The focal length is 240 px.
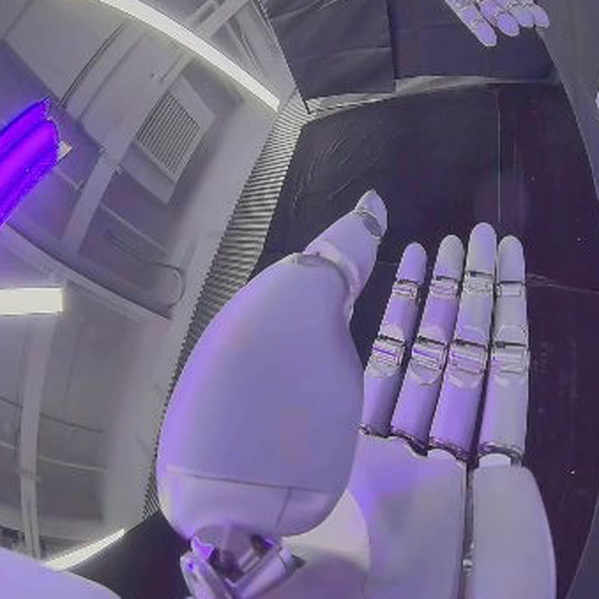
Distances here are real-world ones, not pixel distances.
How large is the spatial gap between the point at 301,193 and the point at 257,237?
281mm

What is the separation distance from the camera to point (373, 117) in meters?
1.011

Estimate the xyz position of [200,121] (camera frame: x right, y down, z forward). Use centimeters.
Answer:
(-79.6, -107.7, 158.9)

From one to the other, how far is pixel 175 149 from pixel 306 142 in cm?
99.3

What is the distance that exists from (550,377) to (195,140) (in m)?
2.210

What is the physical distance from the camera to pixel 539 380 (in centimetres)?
41.4

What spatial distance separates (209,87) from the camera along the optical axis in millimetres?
1603

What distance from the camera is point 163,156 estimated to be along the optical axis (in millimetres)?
1455

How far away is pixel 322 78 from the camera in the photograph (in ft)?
3.659

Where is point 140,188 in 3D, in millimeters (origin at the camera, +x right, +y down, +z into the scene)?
(-1138, -606, 1442)

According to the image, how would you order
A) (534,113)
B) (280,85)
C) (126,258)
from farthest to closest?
(280,85)
(126,258)
(534,113)

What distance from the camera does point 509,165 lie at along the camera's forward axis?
58.4 centimetres

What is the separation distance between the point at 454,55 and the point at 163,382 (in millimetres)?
2098

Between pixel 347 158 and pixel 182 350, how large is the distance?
1190 mm

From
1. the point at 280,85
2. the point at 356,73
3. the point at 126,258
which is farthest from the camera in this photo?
the point at 280,85

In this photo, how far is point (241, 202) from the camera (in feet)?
4.593

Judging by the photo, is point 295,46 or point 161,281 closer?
point 295,46

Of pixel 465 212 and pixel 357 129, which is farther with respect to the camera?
pixel 357 129

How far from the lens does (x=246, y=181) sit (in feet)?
4.809

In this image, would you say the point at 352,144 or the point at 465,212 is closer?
the point at 465,212

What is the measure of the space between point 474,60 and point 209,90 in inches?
72.81

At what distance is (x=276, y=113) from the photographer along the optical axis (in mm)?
1621

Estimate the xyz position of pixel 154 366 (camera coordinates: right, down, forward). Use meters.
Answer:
(-0.927, 0.335, 1.370)
